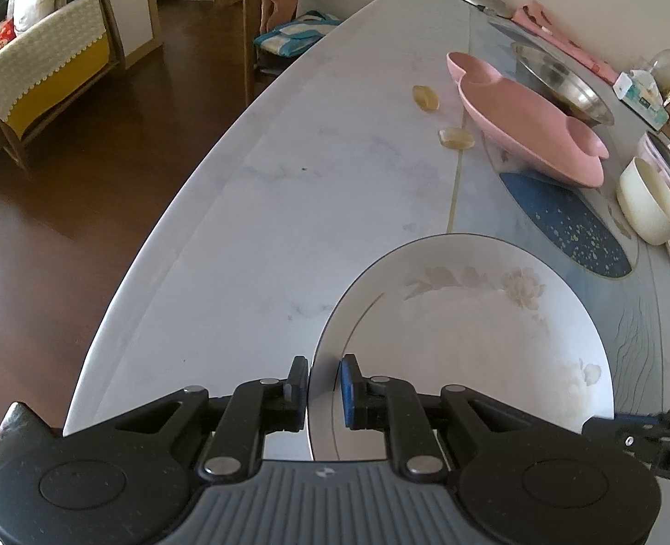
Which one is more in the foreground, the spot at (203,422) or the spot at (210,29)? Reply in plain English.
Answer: The spot at (203,422) is nearer the lens.
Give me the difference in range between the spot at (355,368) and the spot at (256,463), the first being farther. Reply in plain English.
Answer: The spot at (355,368) is 2.7in farther back.
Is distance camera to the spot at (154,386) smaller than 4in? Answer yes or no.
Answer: no
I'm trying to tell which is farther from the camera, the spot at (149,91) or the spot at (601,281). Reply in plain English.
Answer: The spot at (149,91) lies farther out.
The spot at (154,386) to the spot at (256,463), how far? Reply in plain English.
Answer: About 5.5in apart.
